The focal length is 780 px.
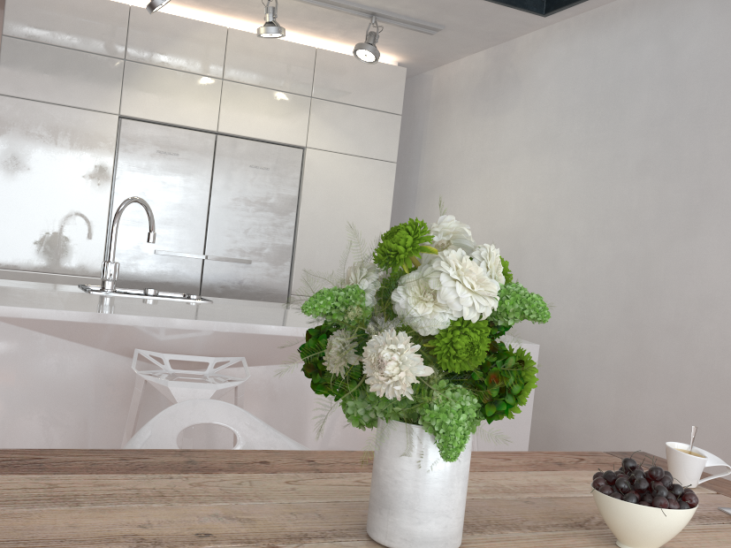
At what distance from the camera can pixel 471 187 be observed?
476 centimetres

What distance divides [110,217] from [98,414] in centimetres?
204

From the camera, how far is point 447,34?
4554 millimetres

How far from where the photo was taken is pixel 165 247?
450 cm

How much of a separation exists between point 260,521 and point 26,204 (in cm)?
357

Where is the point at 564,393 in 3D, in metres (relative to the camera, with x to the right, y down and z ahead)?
(0.97, 0.58, 3.85)

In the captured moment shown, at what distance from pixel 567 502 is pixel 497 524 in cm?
23

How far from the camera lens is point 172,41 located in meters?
4.45

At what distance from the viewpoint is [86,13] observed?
13.9ft

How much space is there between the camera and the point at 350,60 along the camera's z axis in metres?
4.93

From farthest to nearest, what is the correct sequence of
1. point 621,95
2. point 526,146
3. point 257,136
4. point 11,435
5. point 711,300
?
point 257,136, point 526,146, point 621,95, point 711,300, point 11,435

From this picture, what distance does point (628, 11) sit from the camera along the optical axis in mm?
3711

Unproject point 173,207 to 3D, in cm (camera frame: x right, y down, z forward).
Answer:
(-111, -39, 450)

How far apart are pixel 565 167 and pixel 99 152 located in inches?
98.6

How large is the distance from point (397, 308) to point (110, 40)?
386 centimetres

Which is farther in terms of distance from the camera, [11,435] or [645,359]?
[645,359]

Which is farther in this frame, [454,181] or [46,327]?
[454,181]

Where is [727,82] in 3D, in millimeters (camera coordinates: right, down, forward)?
(1432, -759, 3178)

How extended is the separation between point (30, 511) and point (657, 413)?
2.86m

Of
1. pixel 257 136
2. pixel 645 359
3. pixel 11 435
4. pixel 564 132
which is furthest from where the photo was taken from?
pixel 257 136

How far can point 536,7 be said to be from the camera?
404cm

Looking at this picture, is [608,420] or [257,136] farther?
[257,136]

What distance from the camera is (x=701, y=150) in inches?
128
